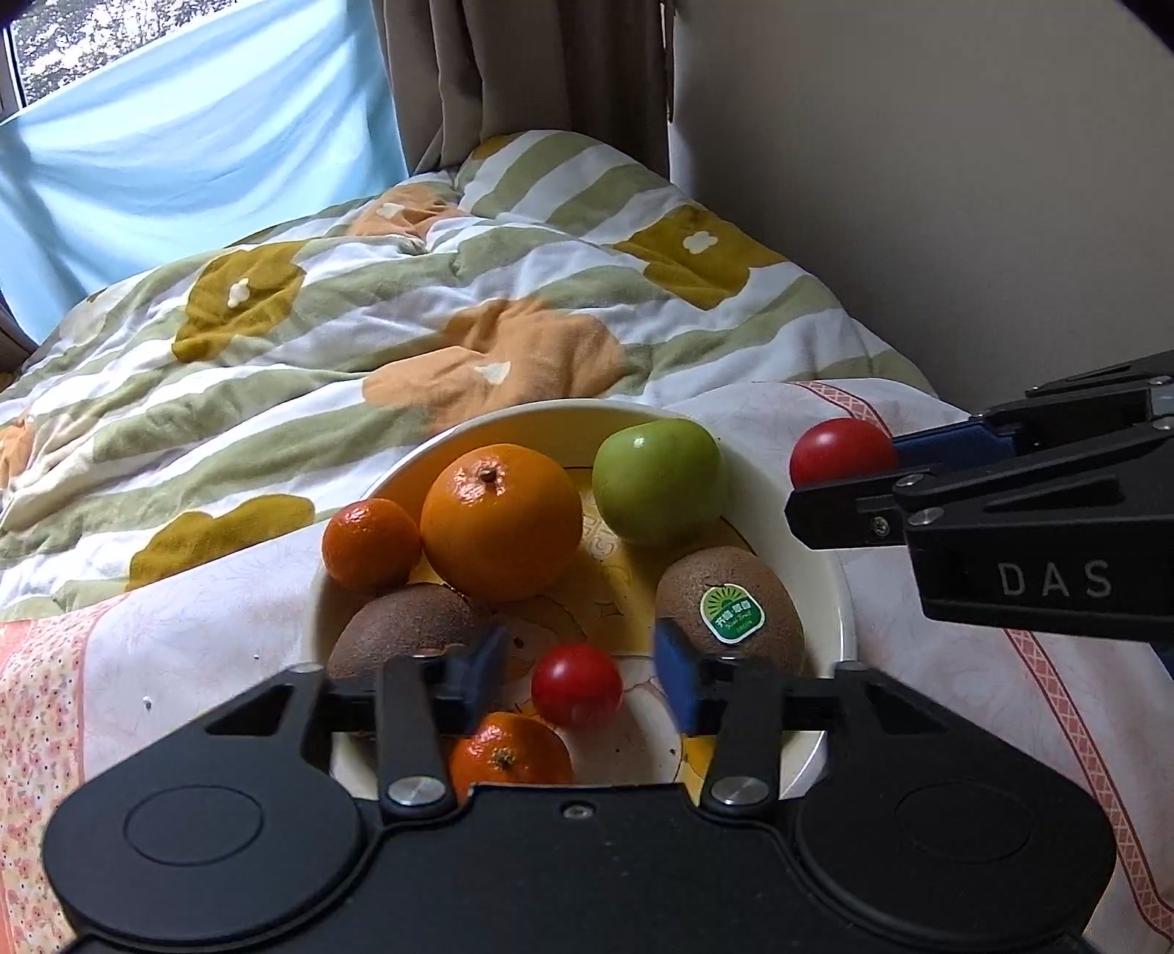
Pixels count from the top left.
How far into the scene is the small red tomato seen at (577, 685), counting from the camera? Around 172mm.
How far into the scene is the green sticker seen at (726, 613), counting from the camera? Around 171mm.
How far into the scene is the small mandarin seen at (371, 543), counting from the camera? Around 186mm.
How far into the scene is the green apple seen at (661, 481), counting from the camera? Around 202mm.
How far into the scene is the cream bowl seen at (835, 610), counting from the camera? Around 182mm.
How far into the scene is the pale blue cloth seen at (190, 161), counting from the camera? Around 847mm.
